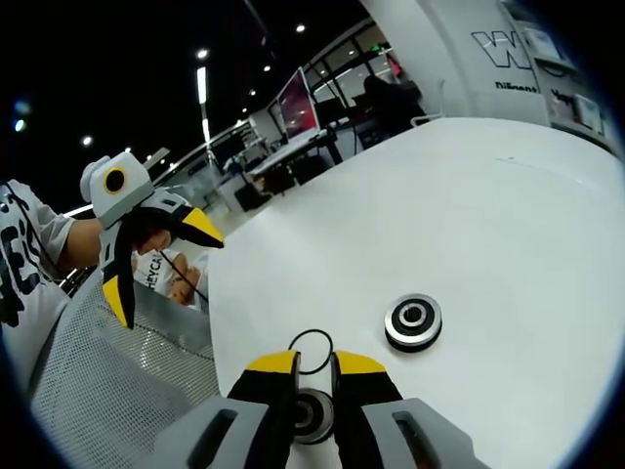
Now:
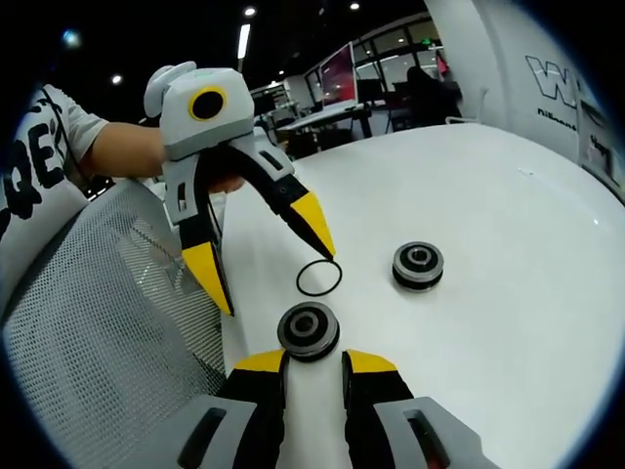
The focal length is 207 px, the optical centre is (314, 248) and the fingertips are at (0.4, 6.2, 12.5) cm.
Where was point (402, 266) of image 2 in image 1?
[396, 330]
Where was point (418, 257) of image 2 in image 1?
[411, 318]
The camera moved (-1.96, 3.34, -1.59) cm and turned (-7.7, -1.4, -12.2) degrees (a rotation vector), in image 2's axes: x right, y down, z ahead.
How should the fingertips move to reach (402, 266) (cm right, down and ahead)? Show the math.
Same point in image 1: (396, 330)
Lens distortion: too large to triangulate
Depth by eye ≈ 14.4 cm
Right of the camera ≈ 6.5 cm
Down from the camera ≈ 1.3 cm
From the fingertips = (right, down, depth) − fingertips = (6.5, 1.3, 14.4) − (0.4, 6.2, 12.5) = (6.1, -4.9, 1.9) cm
Between the fingers? no
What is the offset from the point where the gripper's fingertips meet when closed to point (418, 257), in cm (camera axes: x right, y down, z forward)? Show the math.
Same point in image 1: (411, 318)
Lens distortion: too large to triangulate
Depth by eye ≈ 14.6 cm
Right of the camera ≈ 8.0 cm
Down from the camera ≈ 0.7 cm
From the fingertips = (right, down, depth) − fingertips = (8.0, 0.7, 14.6) − (0.4, 6.2, 12.5) = (7.6, -5.5, 2.1) cm
Between the fingers? no
